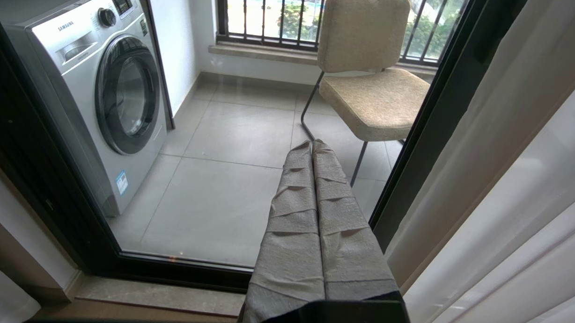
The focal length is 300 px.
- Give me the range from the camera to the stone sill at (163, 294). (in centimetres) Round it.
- About 107 centimetres from the camera.
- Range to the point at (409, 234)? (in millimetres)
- About 567 millimetres from the camera.
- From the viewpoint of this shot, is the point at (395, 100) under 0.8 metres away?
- no
